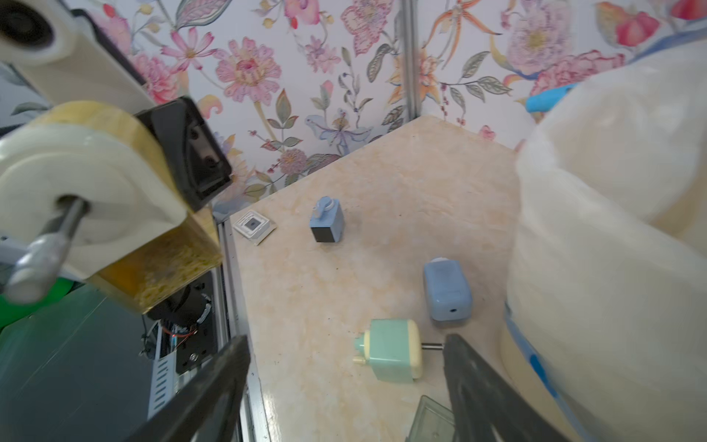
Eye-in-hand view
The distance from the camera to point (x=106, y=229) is 9.8 cm.
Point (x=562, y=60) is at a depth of 44.3 cm.
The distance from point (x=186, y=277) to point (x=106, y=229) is 4.3 cm.
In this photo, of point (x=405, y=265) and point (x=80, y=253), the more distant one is point (x=405, y=265).
